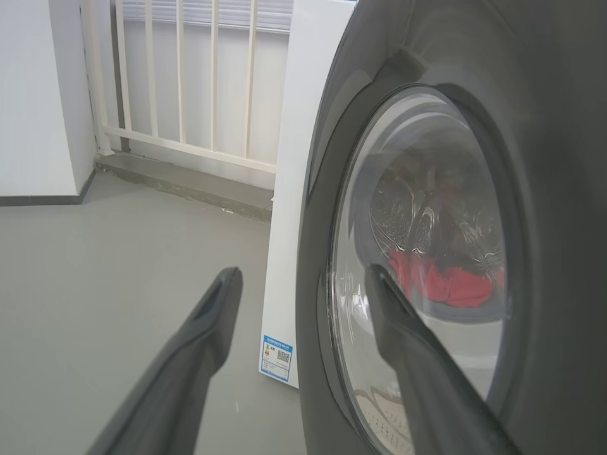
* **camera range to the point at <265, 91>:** 1.41 m.
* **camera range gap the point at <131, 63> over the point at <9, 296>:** 0.72 m.
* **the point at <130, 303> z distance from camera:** 0.87 m.
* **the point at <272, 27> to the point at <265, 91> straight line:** 0.25 m.
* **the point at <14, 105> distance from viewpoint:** 1.23 m.
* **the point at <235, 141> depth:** 1.55 m.
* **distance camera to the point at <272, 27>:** 1.29 m.
